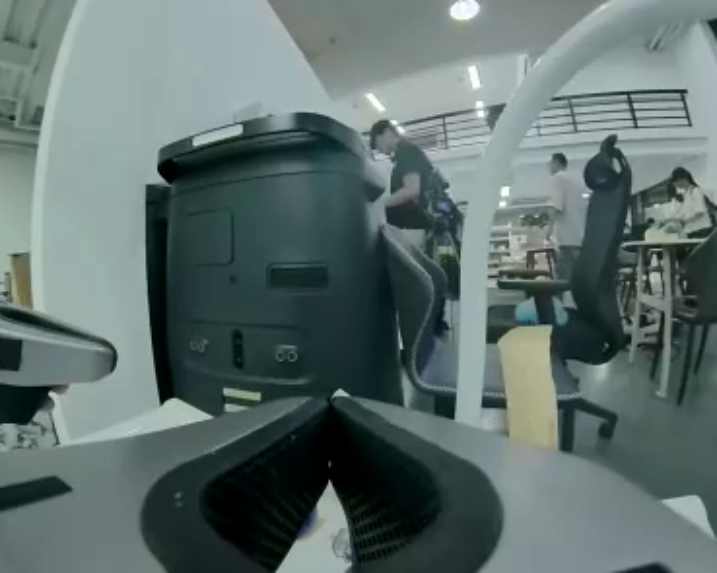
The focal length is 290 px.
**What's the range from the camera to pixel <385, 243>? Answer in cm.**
70.5

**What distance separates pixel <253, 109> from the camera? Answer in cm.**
187.0

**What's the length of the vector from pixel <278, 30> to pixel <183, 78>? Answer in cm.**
169.6

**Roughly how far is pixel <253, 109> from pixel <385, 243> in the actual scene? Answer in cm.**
188.2

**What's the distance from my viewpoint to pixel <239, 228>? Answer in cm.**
58.7

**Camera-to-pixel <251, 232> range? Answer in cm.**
58.2

